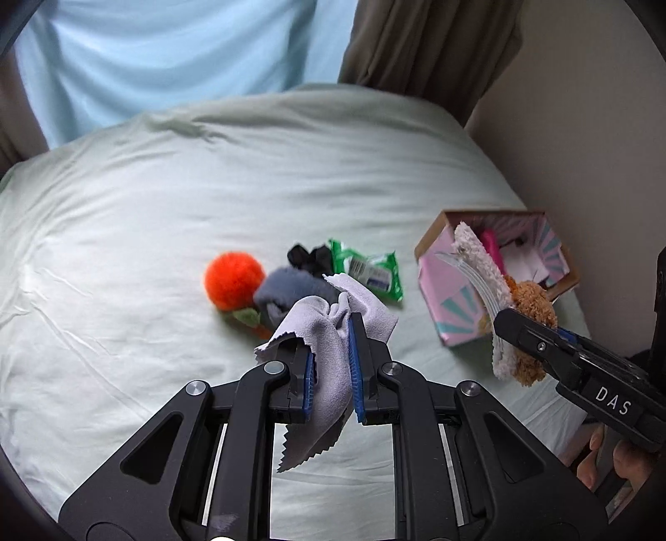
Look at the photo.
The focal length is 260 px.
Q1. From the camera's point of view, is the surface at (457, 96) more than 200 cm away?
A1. no

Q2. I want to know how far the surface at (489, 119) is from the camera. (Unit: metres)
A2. I'd estimate 0.73 m.

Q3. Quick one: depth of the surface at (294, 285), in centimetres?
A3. It's 26 cm away.

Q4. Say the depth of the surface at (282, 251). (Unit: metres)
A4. That's 0.36 m.

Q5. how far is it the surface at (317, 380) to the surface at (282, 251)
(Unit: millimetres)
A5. I get 281 mm.

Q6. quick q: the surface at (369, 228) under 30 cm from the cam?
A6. no

